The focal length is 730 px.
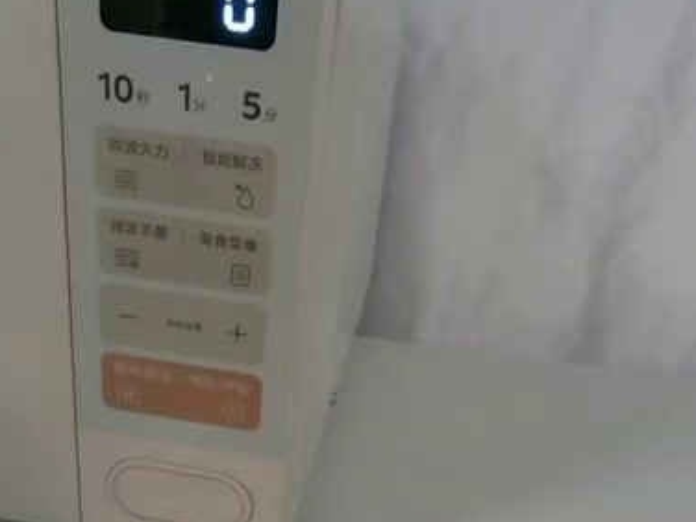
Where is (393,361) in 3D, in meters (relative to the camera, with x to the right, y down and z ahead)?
(0.031, 0.069, 0.496)

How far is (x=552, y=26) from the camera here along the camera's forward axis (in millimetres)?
538

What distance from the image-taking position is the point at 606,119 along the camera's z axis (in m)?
0.551

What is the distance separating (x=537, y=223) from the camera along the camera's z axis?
1.894 feet

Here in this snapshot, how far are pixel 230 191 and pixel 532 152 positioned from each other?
37.9 centimetres

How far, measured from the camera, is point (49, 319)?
256mm

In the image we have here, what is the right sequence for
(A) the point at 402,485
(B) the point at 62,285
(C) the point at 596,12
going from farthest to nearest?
(C) the point at 596,12 → (A) the point at 402,485 → (B) the point at 62,285

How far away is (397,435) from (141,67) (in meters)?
0.257

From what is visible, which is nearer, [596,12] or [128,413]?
[128,413]

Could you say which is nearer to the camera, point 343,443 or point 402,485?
point 402,485

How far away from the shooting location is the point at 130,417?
0.264m

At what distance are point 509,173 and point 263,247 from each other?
36.9cm

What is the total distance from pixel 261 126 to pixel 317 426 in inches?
6.74

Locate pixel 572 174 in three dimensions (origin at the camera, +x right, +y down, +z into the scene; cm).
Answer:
(17.3, -6.5, 56.5)

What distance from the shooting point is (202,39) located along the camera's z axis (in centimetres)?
22.0

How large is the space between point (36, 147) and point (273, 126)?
7.8cm

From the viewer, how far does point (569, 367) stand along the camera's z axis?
0.522 m

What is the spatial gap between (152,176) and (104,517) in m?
0.140

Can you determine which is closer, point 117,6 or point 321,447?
point 117,6

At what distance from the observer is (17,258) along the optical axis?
0.251 meters

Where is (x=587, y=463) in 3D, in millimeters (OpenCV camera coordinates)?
(137, 115, 402)

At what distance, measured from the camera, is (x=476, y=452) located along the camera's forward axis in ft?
1.313

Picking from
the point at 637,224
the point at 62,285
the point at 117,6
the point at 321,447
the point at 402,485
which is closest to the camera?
the point at 117,6
